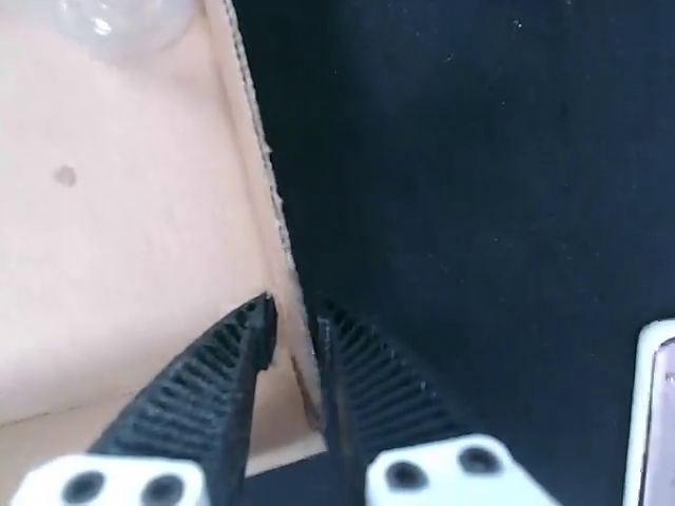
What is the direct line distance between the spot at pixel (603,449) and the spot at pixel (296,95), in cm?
~18.1 centimeters

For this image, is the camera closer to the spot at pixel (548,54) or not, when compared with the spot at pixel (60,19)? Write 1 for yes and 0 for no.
0

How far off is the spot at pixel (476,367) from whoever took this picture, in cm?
~17.5 centimeters

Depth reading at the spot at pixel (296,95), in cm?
~15.3 centimeters

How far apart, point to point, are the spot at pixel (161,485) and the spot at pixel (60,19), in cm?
~13.1 centimeters

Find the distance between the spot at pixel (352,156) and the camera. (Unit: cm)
~15.8 centimeters

